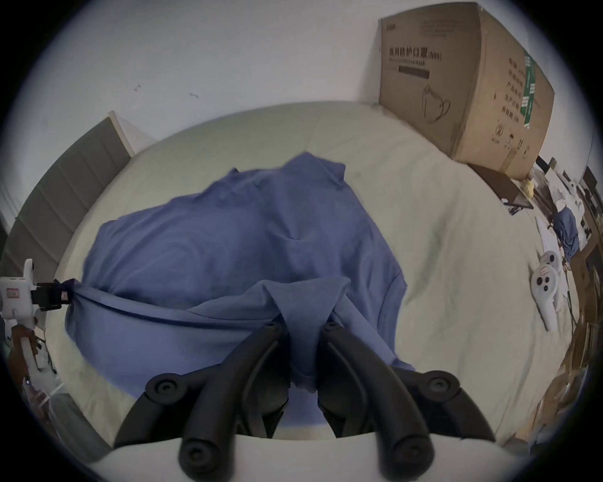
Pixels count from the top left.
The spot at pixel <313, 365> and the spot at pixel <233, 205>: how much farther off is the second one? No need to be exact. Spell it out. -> One hundred fifty millimetres
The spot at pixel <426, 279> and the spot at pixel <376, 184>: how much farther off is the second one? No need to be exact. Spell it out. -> Ninety-six millimetres
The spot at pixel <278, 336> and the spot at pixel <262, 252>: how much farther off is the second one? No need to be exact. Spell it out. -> One hundred thirteen millimetres
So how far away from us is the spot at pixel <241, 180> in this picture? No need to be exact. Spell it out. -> Two hundred thirty-four millimetres
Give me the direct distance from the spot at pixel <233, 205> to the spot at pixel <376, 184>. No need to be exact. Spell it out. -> Two hundred twenty-two millimetres
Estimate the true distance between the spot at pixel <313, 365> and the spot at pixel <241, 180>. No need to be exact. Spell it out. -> Two hundred thirty-four millimetres
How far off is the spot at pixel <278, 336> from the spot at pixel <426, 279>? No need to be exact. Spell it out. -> One hundred seventy-two millimetres
